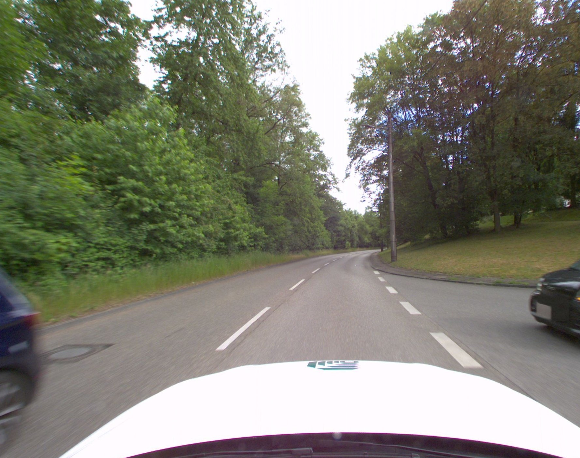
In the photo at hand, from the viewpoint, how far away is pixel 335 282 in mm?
12626

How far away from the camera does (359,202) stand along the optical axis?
29175 millimetres

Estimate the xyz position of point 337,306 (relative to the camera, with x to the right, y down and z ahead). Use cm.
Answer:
(116, 187, 756)

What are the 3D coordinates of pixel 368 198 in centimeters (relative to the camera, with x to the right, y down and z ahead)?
(721, -279, 2865)

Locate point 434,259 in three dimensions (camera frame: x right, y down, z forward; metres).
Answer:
(7.91, 1.64, 16.51)

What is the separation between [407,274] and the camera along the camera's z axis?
14.1m

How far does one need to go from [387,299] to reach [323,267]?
12329 mm

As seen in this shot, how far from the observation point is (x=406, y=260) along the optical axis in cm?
1858

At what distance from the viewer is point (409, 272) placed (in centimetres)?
1474

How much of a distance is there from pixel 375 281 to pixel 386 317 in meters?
6.12

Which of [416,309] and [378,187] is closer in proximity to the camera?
[416,309]

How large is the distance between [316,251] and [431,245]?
21150 millimetres

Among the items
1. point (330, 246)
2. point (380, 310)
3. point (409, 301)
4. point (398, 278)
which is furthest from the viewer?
point (330, 246)

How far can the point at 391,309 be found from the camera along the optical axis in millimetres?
6956

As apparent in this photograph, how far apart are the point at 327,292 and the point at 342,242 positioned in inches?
2309

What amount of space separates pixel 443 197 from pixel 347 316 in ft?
64.2

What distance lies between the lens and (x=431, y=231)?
26.0 meters

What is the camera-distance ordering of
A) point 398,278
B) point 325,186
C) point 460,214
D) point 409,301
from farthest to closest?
point 325,186, point 460,214, point 398,278, point 409,301

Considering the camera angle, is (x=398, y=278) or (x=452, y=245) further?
(x=452, y=245)

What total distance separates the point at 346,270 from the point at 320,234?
25.9m

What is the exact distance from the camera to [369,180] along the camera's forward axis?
86.3ft

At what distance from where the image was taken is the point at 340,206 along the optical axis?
67993 millimetres

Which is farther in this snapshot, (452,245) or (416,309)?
(452,245)
